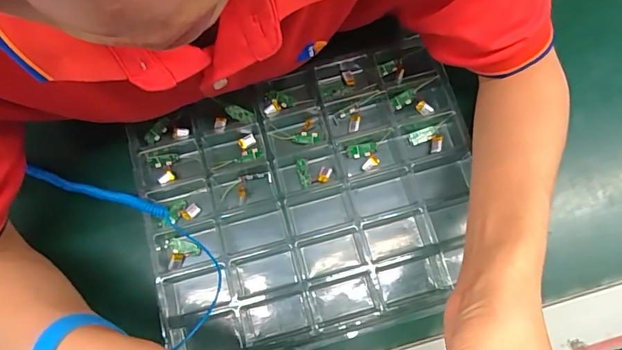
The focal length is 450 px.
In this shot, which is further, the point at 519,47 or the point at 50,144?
the point at 50,144

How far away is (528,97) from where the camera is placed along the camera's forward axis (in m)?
0.339

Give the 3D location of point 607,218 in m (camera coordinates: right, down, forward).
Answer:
(0.259, 0.039, 0.399)

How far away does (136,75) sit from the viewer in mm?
257

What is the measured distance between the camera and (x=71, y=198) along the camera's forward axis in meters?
0.418

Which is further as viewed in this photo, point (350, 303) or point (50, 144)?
point (50, 144)

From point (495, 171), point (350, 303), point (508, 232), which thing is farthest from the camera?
point (350, 303)

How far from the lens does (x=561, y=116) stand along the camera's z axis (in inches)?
13.01

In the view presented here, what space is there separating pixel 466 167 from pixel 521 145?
0.104m

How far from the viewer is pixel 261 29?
0.266 meters

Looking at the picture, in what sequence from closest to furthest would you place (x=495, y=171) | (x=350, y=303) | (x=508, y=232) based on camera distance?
1. (x=508, y=232)
2. (x=495, y=171)
3. (x=350, y=303)

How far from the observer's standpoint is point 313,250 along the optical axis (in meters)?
0.400

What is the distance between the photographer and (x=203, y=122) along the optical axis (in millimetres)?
421

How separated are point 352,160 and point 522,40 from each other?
16.9 cm

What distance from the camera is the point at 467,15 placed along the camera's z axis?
12.32 inches

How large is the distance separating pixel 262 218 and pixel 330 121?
10.9 centimetres

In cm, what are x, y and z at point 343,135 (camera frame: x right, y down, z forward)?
(3.0, -3.6, 42.1)

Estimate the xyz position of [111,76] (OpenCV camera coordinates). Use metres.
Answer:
(-0.111, -0.055, 0.253)

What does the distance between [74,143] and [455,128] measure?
1.221 feet

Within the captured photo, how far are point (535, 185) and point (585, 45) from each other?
0.248 meters

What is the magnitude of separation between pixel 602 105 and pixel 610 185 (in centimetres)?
7.7

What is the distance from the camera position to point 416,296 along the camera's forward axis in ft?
1.277

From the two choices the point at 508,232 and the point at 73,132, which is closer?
the point at 508,232
